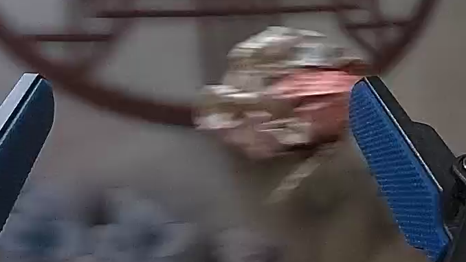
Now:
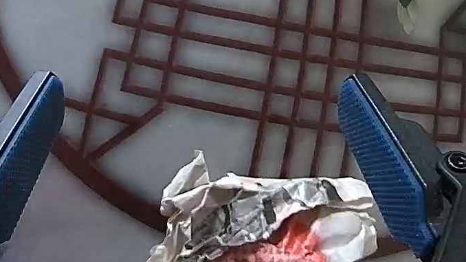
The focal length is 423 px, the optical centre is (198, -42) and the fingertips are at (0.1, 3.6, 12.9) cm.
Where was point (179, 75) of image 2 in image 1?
out of view
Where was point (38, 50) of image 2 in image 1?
[18, 4]
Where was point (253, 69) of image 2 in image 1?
out of view
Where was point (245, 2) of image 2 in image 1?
out of view
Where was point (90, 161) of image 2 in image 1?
[81, 77]
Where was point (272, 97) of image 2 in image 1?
out of view
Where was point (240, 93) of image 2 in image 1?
out of view
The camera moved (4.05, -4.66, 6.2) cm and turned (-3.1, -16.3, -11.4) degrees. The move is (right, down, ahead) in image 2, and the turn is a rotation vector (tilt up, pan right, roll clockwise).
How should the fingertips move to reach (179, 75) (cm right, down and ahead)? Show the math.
Same point in image 1: out of view, so can't triangulate
Depth ≈ 19.3 cm
Right of the camera ≈ -0.9 cm
Down from the camera ≈ 5.5 cm
From the fingertips = (right, down, depth) - fingertips = (-0.9, 5.5, 19.3) - (0.1, 3.6, 12.9) = (-1.0, 1.9, 6.4) cm
Between the fingers? no
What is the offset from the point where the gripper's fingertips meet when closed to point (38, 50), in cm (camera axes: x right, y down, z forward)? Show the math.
Same point in image 1: (18, 4)
Lens distortion: large, but it has little effect on this depth
Without the rotation = (18, 4) rotated by (3.1, 16.3, 11.4) degrees = (145, -44)
Disparity in x = 145 - 38 = 107 px
Pixels from centre = 145 - 198 = -53 px
Depth = (focal length * move right - pixels from centre * move ahead) / disparity = (423 * 4.05 - (-53) * 6.2) / 107 = (1713.15 - (-328.6)) / 107 = 2041.75 / 107 = 19.1 cm
Right of the camera ≈ -7.7 cm
Down from the camera ≈ 4.4 cm
From the fingertips = (right, down, depth) - fingertips = (-7.7, 4.4, 19.1) - (0.1, 3.6, 12.9) = (-7.8, 0.8, 6.2) cm
Between the fingers? no
